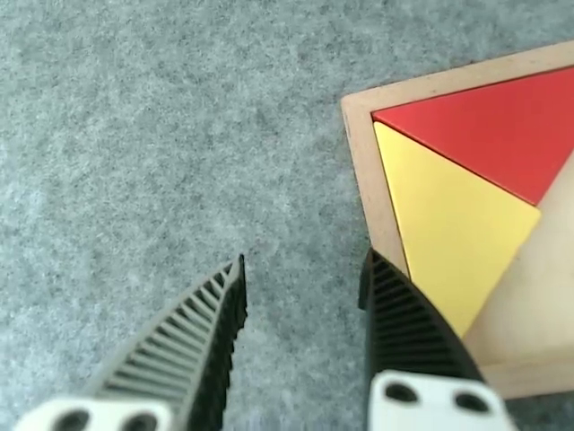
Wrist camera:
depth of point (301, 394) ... 15.5 cm.
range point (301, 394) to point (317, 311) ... 3.2 cm.
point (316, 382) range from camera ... 15.5 cm.
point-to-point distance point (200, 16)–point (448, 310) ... 17.8 cm.
